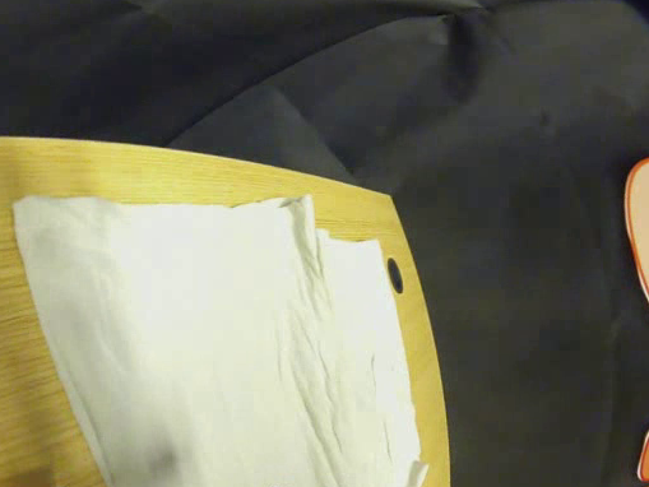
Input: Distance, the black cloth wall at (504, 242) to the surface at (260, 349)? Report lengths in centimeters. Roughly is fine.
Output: 55 cm or so.
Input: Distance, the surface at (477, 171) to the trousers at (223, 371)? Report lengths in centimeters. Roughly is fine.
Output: 62 cm or so.
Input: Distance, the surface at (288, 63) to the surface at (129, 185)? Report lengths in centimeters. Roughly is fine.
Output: 53 cm or so.
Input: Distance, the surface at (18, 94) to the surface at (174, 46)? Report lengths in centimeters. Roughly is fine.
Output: 24 cm or so.
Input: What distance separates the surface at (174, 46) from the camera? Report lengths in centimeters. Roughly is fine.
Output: Roughly 51 cm from the viewpoint.
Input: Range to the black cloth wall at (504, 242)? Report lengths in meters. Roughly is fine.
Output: 0.67 m from the camera.
